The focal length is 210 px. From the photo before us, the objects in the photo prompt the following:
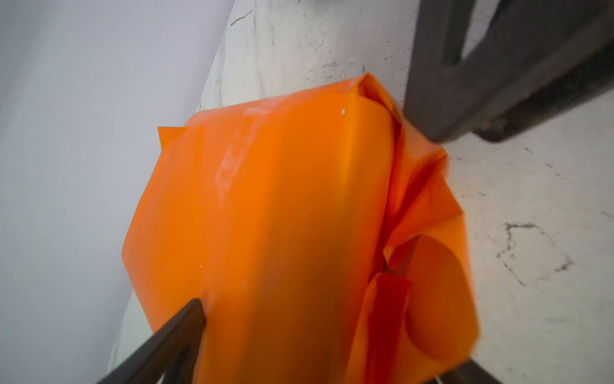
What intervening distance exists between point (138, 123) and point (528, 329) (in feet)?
1.56

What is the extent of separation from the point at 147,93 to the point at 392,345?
453mm

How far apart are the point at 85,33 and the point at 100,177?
192 mm

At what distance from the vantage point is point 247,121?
10.6 centimetres

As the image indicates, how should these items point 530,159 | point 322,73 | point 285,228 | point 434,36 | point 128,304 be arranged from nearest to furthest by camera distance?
point 434,36 < point 285,228 < point 530,159 < point 322,73 < point 128,304

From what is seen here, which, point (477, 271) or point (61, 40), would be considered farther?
point (61, 40)

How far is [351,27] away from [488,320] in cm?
22.7

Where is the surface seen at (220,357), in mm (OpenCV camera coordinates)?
(-30, 59, 81)

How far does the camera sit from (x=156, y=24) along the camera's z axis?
1.182 ft

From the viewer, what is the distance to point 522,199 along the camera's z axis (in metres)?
0.10

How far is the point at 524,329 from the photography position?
0.09m

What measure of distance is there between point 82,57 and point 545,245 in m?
0.51

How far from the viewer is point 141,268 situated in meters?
0.15

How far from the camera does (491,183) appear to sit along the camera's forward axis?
0.11m

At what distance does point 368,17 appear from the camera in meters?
0.19

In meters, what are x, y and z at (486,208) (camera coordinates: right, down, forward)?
(0.092, 0.009, 0.107)

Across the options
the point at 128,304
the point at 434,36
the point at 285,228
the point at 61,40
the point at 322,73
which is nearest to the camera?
the point at 434,36

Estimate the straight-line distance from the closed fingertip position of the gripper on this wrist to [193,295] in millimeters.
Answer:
52

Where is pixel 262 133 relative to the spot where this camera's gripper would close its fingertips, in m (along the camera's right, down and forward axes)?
(-0.017, -0.074, 0.003)

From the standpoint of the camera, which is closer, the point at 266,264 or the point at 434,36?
the point at 434,36

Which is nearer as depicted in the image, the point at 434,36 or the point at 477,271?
the point at 434,36

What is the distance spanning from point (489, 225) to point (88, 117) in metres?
0.47

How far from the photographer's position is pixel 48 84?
0.937 feet

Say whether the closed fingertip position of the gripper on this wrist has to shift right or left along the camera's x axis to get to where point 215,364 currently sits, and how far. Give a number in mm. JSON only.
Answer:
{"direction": "left", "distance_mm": 32}

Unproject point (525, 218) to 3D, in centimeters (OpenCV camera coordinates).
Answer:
(10.1, 1.2, 9.8)

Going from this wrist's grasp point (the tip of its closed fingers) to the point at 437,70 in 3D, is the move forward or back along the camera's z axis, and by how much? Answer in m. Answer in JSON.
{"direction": "back", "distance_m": 0.045}

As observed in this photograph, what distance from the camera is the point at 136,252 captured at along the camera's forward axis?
162 mm
